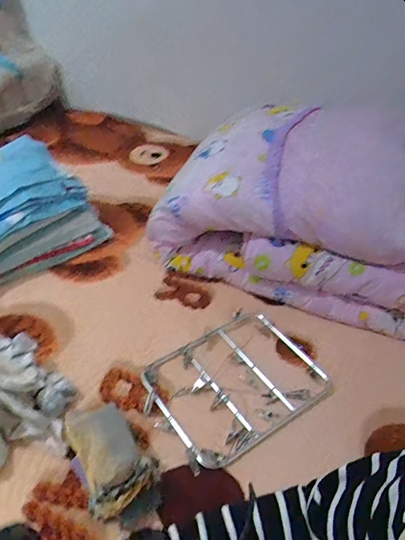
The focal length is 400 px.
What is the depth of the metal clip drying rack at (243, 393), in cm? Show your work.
Edge pixels: (163, 431), (295, 337)
True size ~ 32.9 cm
Apparent size = sqrt((295 - 163)**2 + (431 - 337)**2) = 162 px
Distance = focal length * true size / apparent size = 400 * 32.9 / 162 = 81.2 cm
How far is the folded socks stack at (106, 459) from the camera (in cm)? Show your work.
Edge pixels: (93, 408), (137, 526)
True size ~ 20.3 cm
Apparent size = sqrt((137 - 93)**2 + (526 - 408)**2) = 126 px
Distance = focal length * true size / apparent size = 400 * 20.3 / 126 = 64.4 cm
